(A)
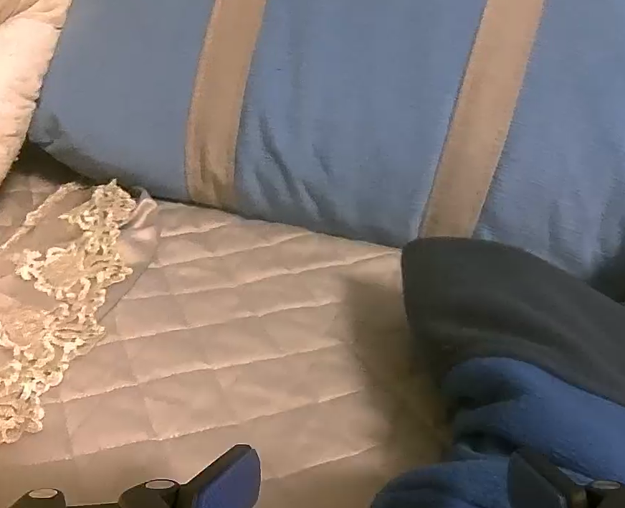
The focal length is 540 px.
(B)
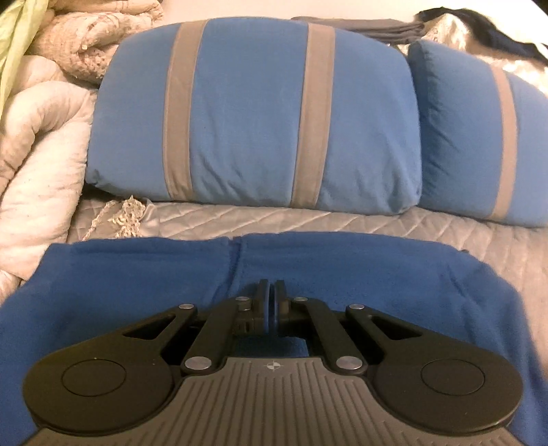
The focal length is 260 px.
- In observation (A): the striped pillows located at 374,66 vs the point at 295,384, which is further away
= striped pillows located at 374,66
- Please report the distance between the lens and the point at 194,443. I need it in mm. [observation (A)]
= 246
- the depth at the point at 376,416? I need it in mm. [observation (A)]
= 273
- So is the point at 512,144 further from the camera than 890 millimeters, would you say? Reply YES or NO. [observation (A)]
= NO
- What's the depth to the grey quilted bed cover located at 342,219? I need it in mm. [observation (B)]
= 380
